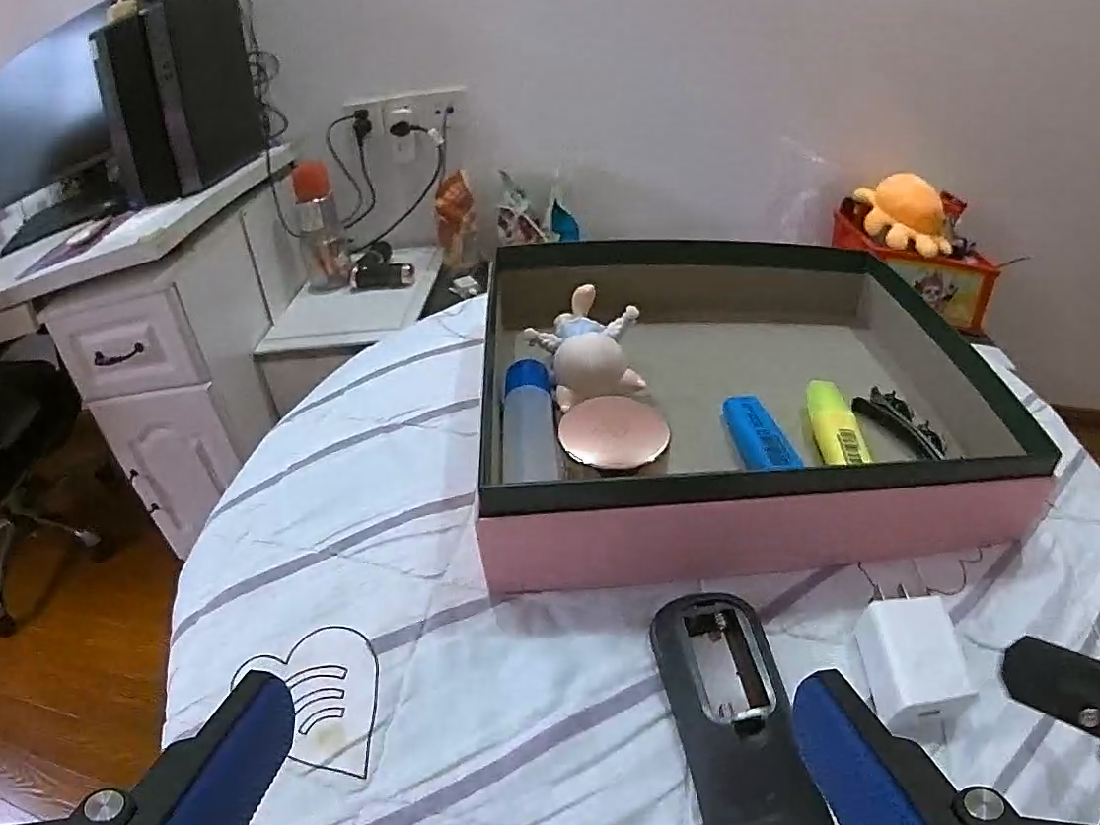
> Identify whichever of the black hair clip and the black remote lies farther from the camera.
the black hair clip
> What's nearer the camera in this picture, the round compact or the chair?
the round compact
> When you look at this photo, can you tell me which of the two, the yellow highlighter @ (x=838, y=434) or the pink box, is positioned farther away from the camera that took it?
the yellow highlighter
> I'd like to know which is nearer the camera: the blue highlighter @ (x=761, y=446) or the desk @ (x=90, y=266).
the blue highlighter
